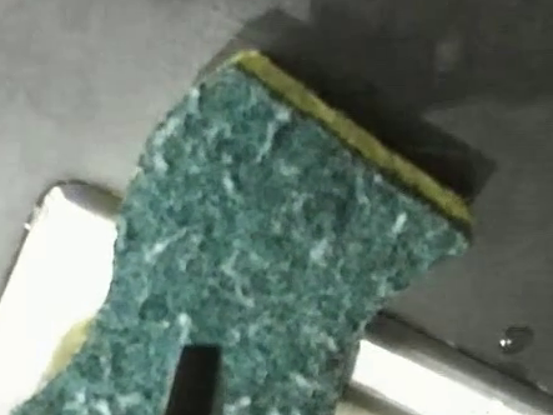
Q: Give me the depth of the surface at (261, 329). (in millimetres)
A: 214 mm
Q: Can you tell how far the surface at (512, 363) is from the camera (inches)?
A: 9.7 in
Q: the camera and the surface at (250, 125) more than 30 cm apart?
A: No
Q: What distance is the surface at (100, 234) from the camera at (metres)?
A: 0.251 m
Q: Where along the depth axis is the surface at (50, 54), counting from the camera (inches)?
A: 9.5 in
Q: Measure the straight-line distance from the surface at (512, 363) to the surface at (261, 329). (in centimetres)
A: 7.7 cm
